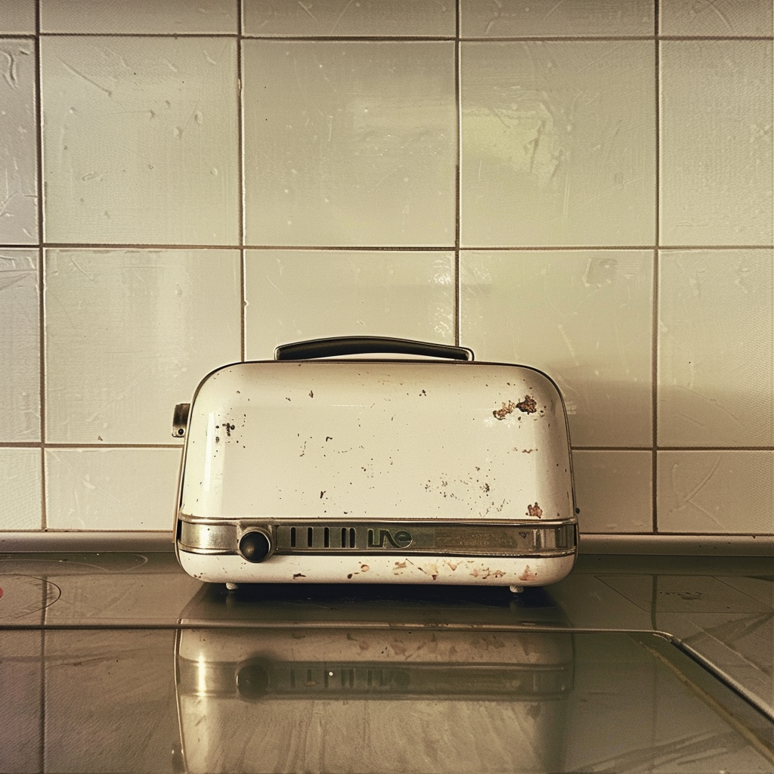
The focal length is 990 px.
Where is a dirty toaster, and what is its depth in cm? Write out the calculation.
Pixel: (374, 470)
Endpoints: (182, 466), (569, 473)
Size in the image = sqrt((569 - 182)**2 + (473 - 466)**2) = 387 px
Physical size ~ 25.1 cm
Depth = focal length * physical size / size in the image = 990 * 25.1 / 387 = 64.2 cm
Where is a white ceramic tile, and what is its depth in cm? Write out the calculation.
Pixel: (349, 142)
Endpoints: (246, 119), (453, 165)
Size in the image = sqrt((453 - 246)**2 + (165 - 119)**2) = 212 px
Physical size ~ 17.6 cm
Depth = focal length * physical size / size in the image = 990 * 17.6 / 212 = 82.2 cm
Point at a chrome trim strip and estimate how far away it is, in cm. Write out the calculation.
Pixel: (382, 536)
Endpoints: (181, 536), (577, 539)
Size in the image = sqrt((577 - 181)**2 + (539 - 536)**2) = 396 px
Physical size ~ 25.5 cm
Depth = focal length * physical size / size in the image = 990 * 25.5 / 396 = 63.8 cm
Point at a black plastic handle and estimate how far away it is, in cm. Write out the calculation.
Pixel: (366, 348)
Endpoints: (274, 350), (472, 351)
Size in the image = sqrt((472 - 274)**2 + (351 - 350)**2) = 198 px
Physical size ~ 14.1 cm
Depth = focal length * physical size / size in the image = 990 * 14.1 / 198 = 70.5 cm
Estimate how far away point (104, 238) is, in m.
0.818
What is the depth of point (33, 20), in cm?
81.7
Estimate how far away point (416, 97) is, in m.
0.816
